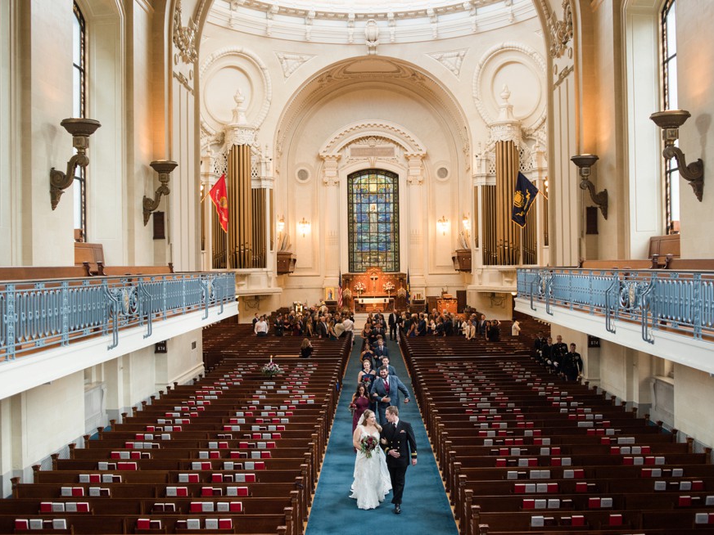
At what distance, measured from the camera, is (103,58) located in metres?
16.3

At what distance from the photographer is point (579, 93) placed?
1748 centimetres

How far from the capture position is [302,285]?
37385 millimetres

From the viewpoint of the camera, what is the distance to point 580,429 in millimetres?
11865

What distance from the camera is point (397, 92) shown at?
1477 inches

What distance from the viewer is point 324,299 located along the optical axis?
37.1 meters

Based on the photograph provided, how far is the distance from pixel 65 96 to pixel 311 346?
1125cm

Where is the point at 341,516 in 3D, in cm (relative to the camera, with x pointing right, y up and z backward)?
(-21, -347, -987)

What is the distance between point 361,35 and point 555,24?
1526cm

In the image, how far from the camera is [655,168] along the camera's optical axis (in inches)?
611

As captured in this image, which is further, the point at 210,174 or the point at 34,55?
the point at 210,174

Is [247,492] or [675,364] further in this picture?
[675,364]

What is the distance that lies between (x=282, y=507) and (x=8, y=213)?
6.60 metres

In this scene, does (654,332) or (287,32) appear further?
(287,32)

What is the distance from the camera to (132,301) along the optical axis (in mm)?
12103

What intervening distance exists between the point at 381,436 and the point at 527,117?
1018 inches

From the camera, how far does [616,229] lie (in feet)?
51.7

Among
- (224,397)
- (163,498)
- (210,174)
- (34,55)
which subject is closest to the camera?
(163,498)

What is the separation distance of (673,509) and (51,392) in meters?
9.58

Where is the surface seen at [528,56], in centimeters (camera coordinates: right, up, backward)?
(776, 957, -3187)

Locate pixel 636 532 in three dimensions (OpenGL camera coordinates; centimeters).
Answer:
(287, -272, -720)

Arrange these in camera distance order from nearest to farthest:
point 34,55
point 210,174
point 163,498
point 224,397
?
point 163,498, point 34,55, point 224,397, point 210,174

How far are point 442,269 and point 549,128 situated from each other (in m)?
17.4
